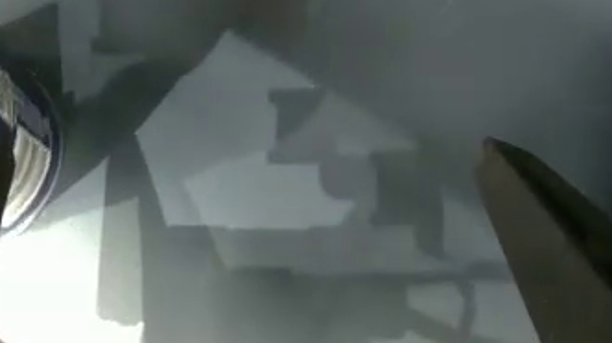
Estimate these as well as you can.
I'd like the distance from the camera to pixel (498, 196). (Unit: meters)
around 0.118m
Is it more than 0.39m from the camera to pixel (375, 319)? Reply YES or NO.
NO
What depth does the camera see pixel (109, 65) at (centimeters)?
around 19.5cm
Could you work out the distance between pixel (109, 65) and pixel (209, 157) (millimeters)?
around 46mm
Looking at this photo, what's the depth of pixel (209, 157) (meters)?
around 0.195m
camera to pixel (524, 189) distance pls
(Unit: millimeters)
around 108mm
